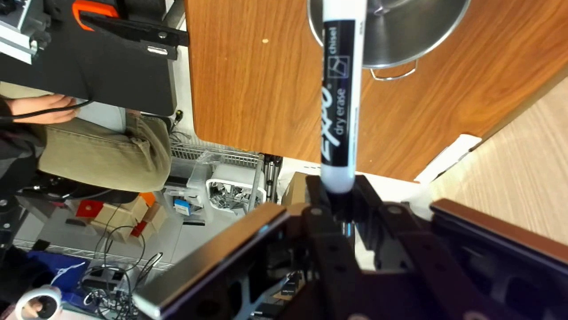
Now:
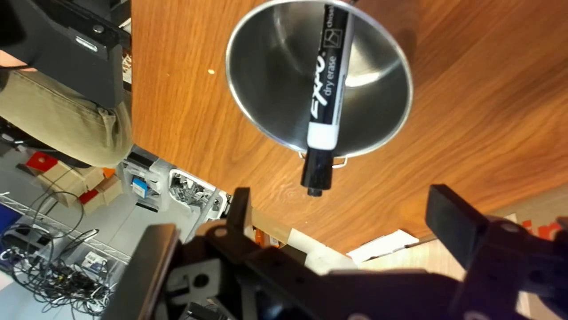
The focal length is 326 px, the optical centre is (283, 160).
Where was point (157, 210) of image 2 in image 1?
[203, 223]
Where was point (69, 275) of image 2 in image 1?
hidden
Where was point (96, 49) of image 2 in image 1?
[166, 52]
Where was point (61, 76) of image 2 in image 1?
[121, 100]
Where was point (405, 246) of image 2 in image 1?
[469, 150]
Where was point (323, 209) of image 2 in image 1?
[385, 140]
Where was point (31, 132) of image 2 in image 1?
[80, 179]
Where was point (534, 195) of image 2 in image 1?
out of view
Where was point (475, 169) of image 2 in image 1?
[522, 46]
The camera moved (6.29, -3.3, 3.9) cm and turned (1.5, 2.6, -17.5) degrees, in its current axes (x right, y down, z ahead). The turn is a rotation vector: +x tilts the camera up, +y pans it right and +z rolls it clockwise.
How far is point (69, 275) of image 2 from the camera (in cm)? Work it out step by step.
In image 1: hidden, so can't triangulate
Depth by eye: about 123.1 cm
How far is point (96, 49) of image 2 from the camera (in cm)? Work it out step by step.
In image 1: (166, 52)
Lens distortion: small
With the camera's turn undone = (166, 52) rotated by (-1.5, -2.6, 17.5) degrees = (188, 27)
Parallax in x = 188 - 96 = 92 px
Pixels from centre = 188 - 283 = -95 px
Depth = (focal length * move right - pixels from centre * move ahead) / parallax = (326 * 6.29 - (-95) * 3.9) / 92 = (2050.54 - (-370.5)) / 92 = 2421.04 / 92 = 26.3 cm
